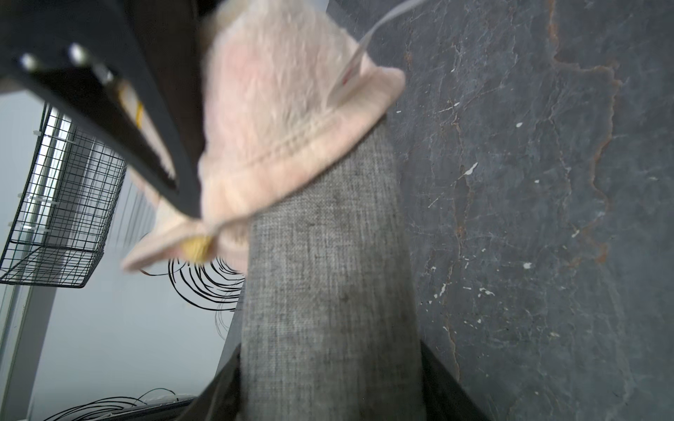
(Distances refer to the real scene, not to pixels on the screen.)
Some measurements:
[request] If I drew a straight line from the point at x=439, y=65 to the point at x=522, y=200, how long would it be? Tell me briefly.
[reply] Around 8.2in, point to point.
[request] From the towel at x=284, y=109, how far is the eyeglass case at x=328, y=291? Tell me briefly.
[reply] About 2.2in, straight-line.
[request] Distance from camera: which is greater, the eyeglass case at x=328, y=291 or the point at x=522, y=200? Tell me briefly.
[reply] The point at x=522, y=200.
